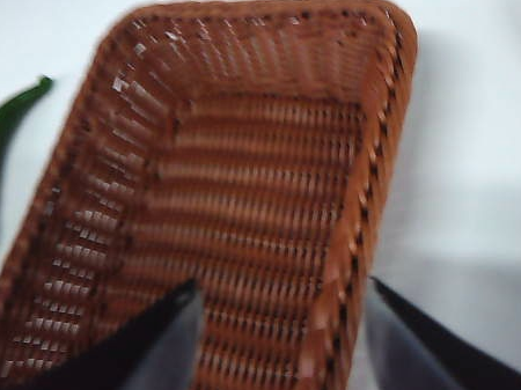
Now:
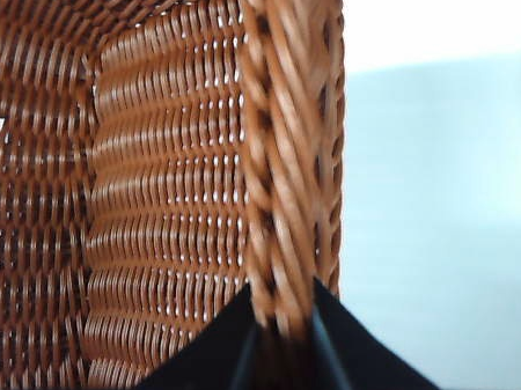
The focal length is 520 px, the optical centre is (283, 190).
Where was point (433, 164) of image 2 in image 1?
hidden
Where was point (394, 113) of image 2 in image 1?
hidden
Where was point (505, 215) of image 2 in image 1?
[461, 123]
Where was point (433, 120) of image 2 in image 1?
hidden
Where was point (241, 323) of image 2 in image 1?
on the gripper
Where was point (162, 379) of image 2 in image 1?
on the gripper
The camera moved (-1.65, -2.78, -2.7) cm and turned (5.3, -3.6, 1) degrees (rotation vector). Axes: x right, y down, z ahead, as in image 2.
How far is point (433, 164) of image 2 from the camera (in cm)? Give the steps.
Match in image 1: hidden, so can't triangulate
Estimated depth ≈ 34.9 cm
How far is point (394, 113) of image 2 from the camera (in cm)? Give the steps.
Match in image 1: hidden, so can't triangulate
Estimated depth ≈ 38.0 cm
